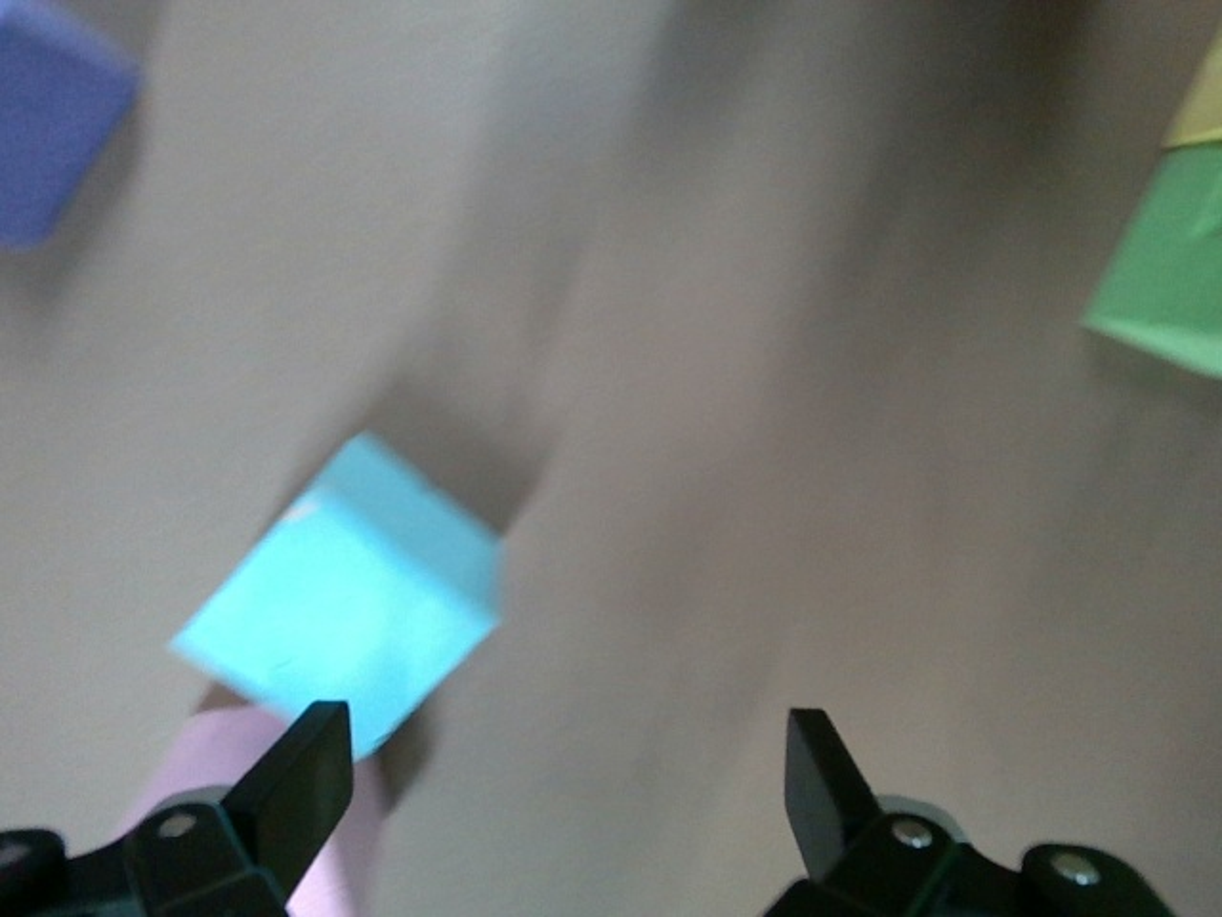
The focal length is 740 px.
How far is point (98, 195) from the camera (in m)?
0.215
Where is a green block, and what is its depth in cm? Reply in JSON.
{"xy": [1167, 266], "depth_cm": 23.7}
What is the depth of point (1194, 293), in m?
0.225
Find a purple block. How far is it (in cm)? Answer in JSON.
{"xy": [48, 115], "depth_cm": 18.6}
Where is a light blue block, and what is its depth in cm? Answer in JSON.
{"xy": [344, 593], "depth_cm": 19.6}
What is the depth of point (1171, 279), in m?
0.234
